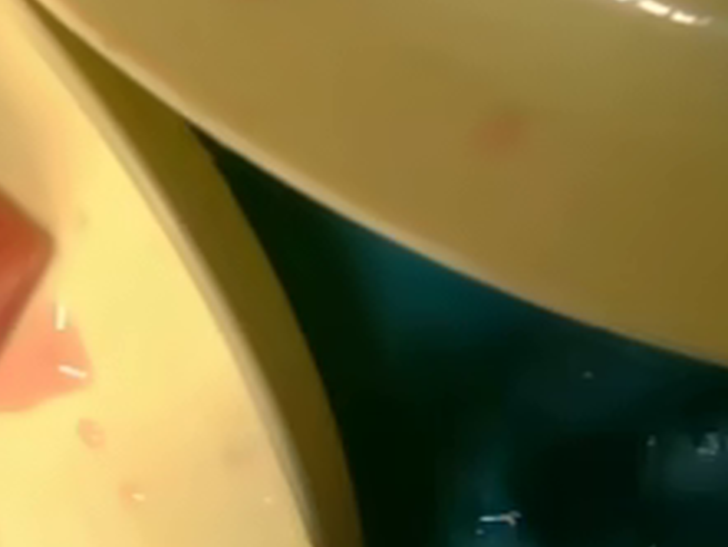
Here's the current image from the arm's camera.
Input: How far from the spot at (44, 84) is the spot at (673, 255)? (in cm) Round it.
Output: 6 cm.
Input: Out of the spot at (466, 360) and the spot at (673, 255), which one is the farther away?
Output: The spot at (466, 360).
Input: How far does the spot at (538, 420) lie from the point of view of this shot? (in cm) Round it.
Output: 9 cm.
